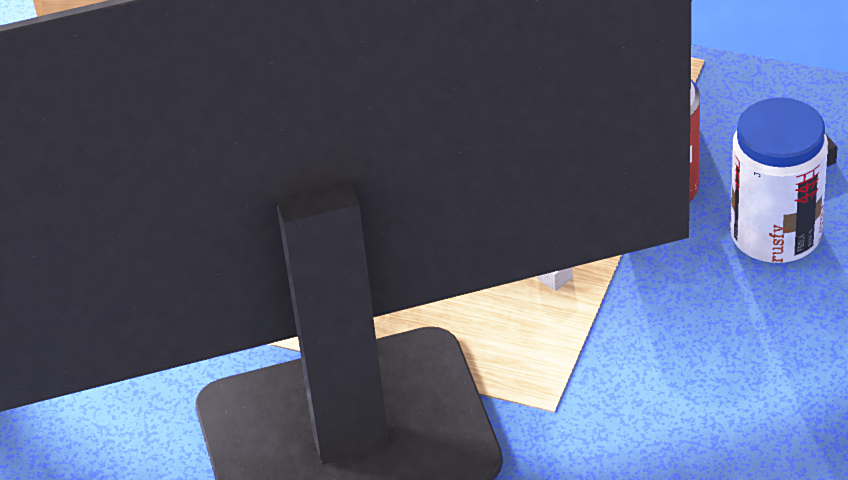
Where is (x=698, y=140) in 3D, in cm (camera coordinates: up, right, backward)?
(8.4, 23.1, -206.3)

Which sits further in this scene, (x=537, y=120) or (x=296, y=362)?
(x=296, y=362)

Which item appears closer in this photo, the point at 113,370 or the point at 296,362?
the point at 113,370

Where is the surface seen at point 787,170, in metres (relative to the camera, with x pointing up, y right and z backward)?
(0.056, 0.292, -1.970)

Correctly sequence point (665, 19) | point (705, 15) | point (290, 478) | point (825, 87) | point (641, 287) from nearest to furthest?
point (665, 19)
point (290, 478)
point (641, 287)
point (825, 87)
point (705, 15)

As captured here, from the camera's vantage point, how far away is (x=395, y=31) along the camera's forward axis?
1.666m

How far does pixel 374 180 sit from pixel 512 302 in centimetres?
31.4

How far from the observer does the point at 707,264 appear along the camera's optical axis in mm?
2054

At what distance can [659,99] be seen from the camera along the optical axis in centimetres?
177.9

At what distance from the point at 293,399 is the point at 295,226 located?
0.899 feet

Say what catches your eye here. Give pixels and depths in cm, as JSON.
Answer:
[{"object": "jar", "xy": [778, 180], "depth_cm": 197.4}]

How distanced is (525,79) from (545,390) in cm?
33.5

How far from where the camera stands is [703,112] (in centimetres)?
218.3

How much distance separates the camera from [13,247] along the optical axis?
1.707 meters

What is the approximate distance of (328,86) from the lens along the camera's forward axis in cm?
168.3

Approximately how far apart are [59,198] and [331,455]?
0.348 m

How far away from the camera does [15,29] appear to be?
1.577 meters

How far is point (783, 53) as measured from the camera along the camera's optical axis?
3.431m
